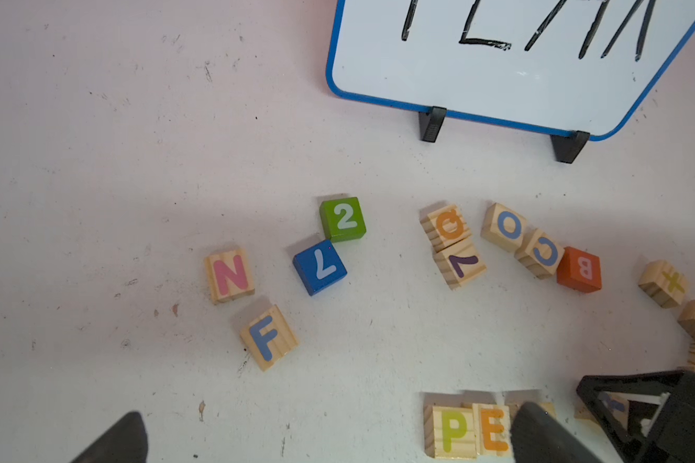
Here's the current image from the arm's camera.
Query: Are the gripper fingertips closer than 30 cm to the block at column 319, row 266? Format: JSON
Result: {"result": true}
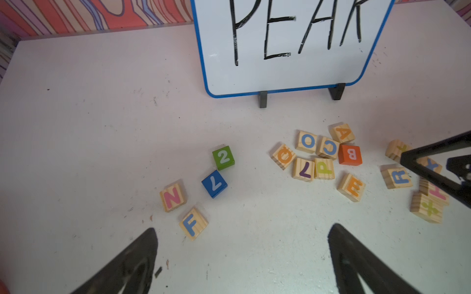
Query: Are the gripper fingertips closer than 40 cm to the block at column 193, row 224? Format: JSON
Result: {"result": true}
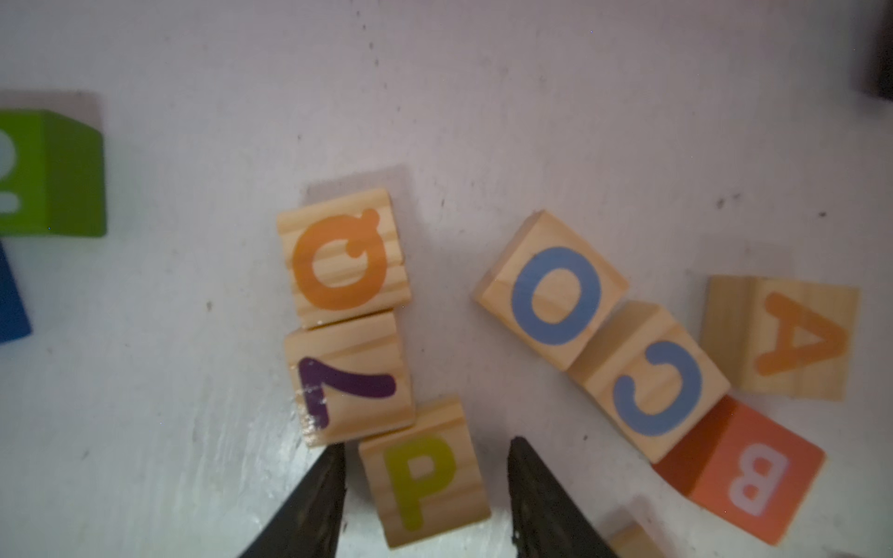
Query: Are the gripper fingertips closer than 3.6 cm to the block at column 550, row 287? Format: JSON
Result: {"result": false}
